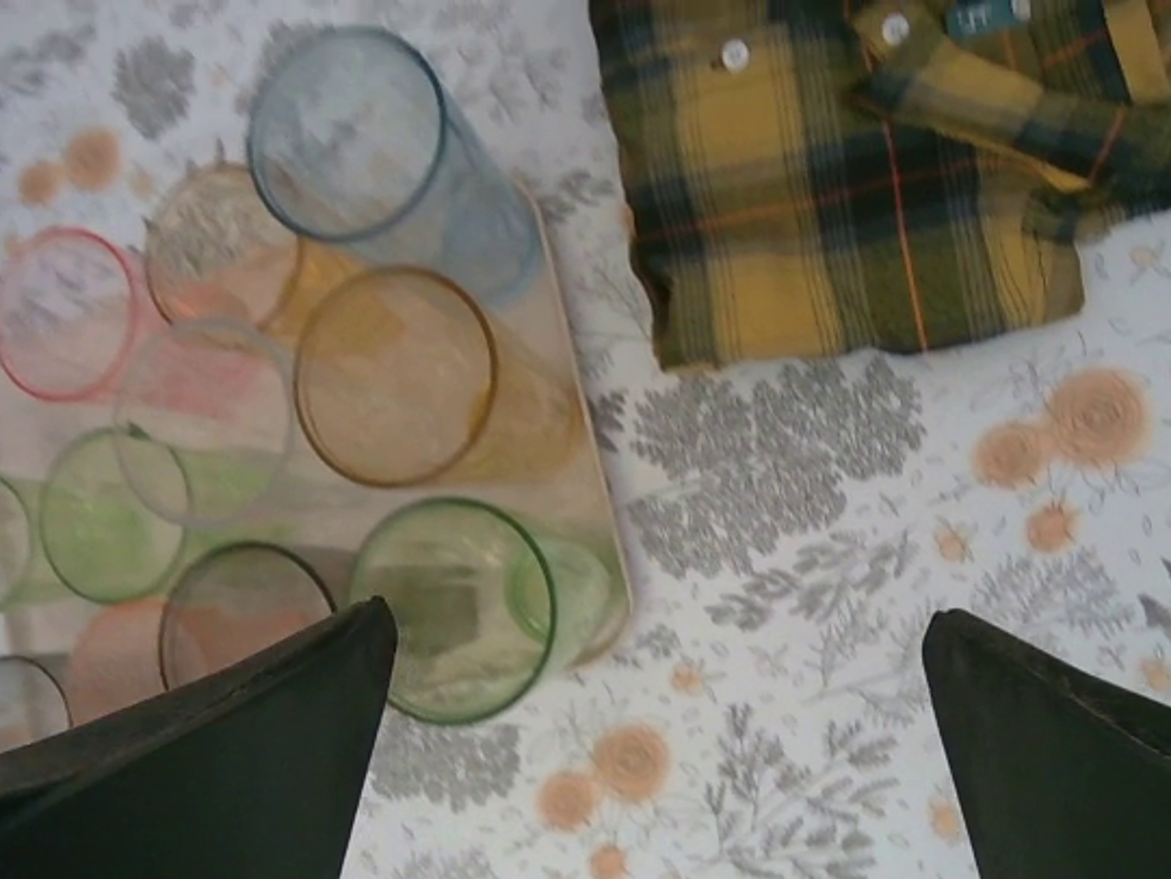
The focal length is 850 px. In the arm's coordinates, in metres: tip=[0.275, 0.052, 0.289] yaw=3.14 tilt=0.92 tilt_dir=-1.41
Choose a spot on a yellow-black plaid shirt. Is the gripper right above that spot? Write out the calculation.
Yellow-black plaid shirt: pixel (851, 178)
Spot straight below the gripper: (784, 573)
Gap right in the image ≈ 0.034 m
Gap up in the image ≈ 0.182 m
Image right, in the arm's axes = (cos(yaw), sin(yaw)) = (cos(3.14), sin(3.14)) = (-1.000, 0.002)
Image up, in the arm's axes = (-sin(yaw), cos(yaw)) = (-0.002, -1.000)
Move = gap right · image right + gap up · image up = 0.034 · (-1.000, 0.002) + 0.182 · (-0.002, -1.000) = (-0.034, -0.182) m
New position = tip + move = (0.275, 0.052) + (-0.034, -0.182) = (0.241, -0.130) m
Distance to move = √((-0.034)² + (-0.182)²) = 0.185 m
Lined up (within 0.02 m)? 0.185 ≥ 0.02, so no
